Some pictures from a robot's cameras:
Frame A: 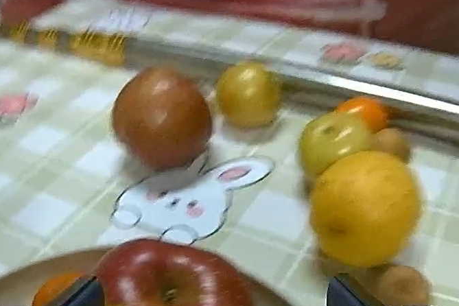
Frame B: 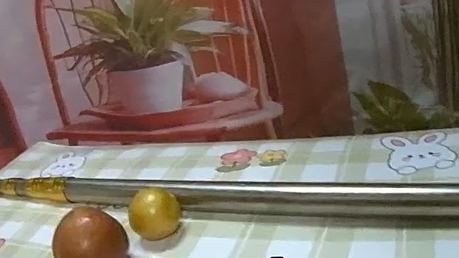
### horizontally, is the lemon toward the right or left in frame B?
left

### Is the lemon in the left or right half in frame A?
right

